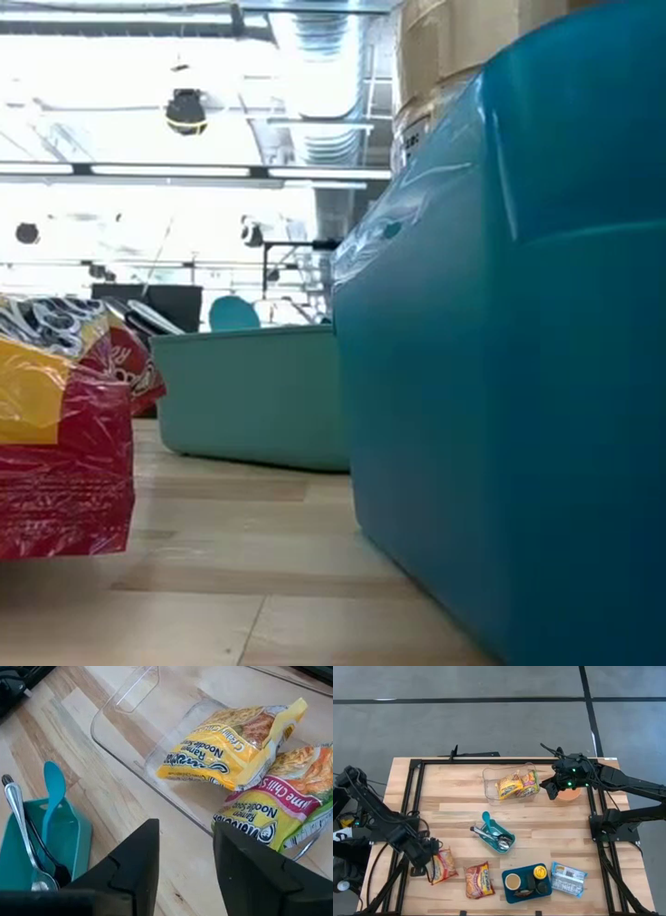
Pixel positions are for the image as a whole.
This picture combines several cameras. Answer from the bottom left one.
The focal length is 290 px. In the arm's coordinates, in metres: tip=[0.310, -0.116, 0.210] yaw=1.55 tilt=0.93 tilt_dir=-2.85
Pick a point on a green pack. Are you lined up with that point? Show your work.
Green pack: pixel (296, 795)
Going straight down, the gripper lands at: (256, 901)
Gap right in the picture ≈ 0.050 m
Gap up in the picture ≈ 0.065 m
Picture right, in the arm's axes = (cos(yaw), sin(yaw)) = (cos(1.55), sin(1.55)) = (0.021, 1.000)
Picture up, in the arm's axes = (-sin(yaw), cos(yaw)) = (-1.000, 0.021)
Move = gap right × picture right + gap up × picture up = 0.050 × (0.021, 1.000) + 0.065 × (-1.000, 0.021) = (-0.064, 0.051) m
Goal = tip + move = (0.310, -0.116) + (-0.064, 0.051) = (0.246, -0.065) m
Distance to move = √((-0.064)² + 0.051²) = 0.082 m
Lined up (within 0.02 m)? 0.082 ≥ 0.02, so no
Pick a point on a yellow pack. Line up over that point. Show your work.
Yellow pack: pixel (233, 754)
Going straight down, the gripper lands at: (256, 901)
Gap right in the picture ≈ 0.007 m, after correcting for the viewing angle (in raw pixels, the point is left of the landing spot)
Gap up in the picture ≈ 0.119 m
Picture right, in the arm's axes = (cos(yaw), sin(yaw)) = (cos(1.55), sin(1.55)) = (0.021, 1.000)
Picture up, in the arm's axes = (-sin(yaw), cos(yaw)) = (-1.000, 0.021)
Move = gap right × picture right + gap up × picture up = 0.007 × (0.021, 1.000) + 0.119 × (-1.000, 0.021) = (-0.119, 0.009) m
Goal = tip + move = (0.310, -0.116) + (-0.119, 0.009) = (0.191, -0.107) m
Distance to move = √((-0.119)² + 0.009²) = 0.119 m
Already lined up (within 0.02 m)? 0.119 ≥ 0.02, so no
